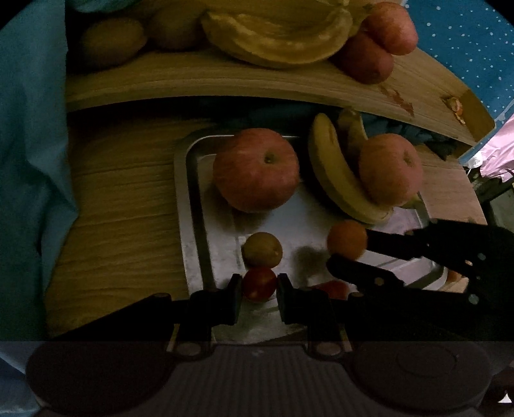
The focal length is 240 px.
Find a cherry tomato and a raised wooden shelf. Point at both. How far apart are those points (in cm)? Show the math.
Cherry tomato: at (259, 283), depth ≈ 15.7 cm
Raised wooden shelf: at (199, 87), depth ≈ 16.7 cm
Offset across the image ≈ 15.9 cm
Depth offset = 16.7 − 15.7 = 1.0 cm
Distance = √(offset across the image² + depth offset²) = √(15.9² + 1.0²) = 15.9 cm
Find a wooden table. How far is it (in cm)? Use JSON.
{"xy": [122, 198], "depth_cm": 17.9}
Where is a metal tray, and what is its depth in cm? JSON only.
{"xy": [190, 205], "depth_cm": 17.4}
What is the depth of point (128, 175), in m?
0.187
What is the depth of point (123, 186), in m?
0.183
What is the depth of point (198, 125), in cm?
22.4
